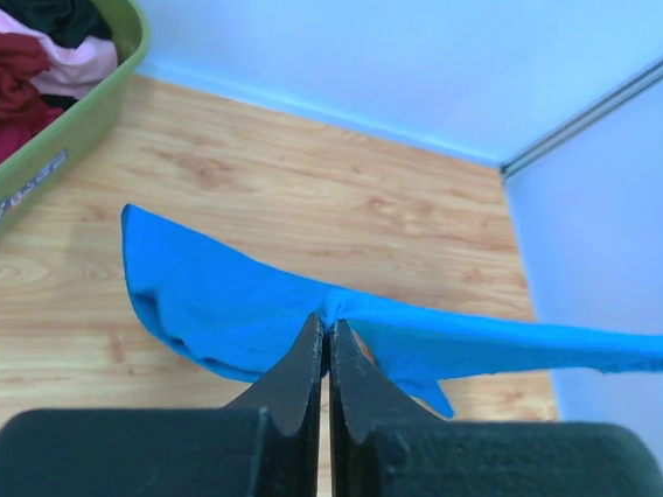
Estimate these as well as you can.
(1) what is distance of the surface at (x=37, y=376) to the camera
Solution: 19.3 in
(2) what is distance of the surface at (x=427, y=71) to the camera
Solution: 31.4 in
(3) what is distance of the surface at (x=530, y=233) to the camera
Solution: 41.2 in
